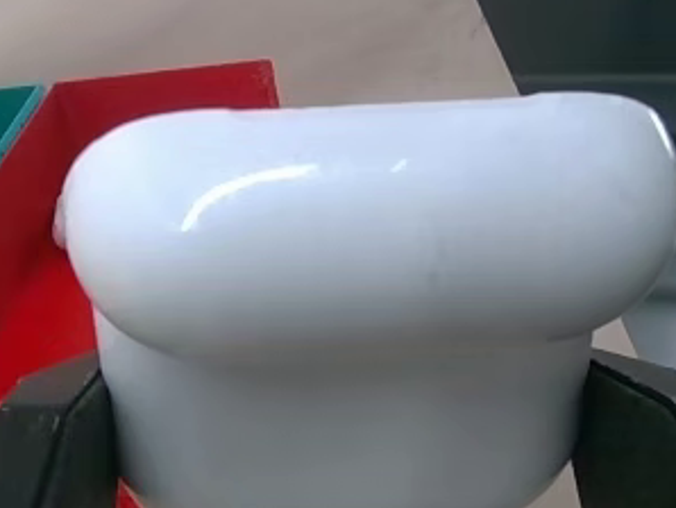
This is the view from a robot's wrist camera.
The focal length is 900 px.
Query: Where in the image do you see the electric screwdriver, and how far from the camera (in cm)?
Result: not in this picture
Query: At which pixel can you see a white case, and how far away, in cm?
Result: (359, 309), 7.2 centimeters
